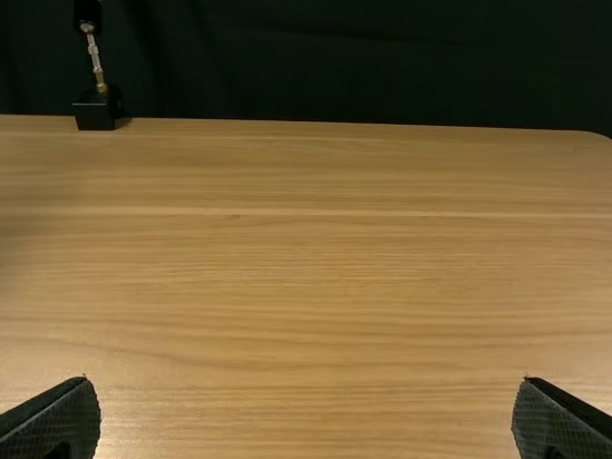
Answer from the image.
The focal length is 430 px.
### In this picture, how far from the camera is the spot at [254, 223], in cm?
40.0 cm

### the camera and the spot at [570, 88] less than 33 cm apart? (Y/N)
N

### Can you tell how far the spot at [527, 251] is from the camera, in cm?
38.5 cm

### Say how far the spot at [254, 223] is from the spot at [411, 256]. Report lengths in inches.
5.7 in

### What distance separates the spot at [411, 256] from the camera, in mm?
371 mm

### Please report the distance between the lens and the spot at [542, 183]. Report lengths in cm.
49.2 cm

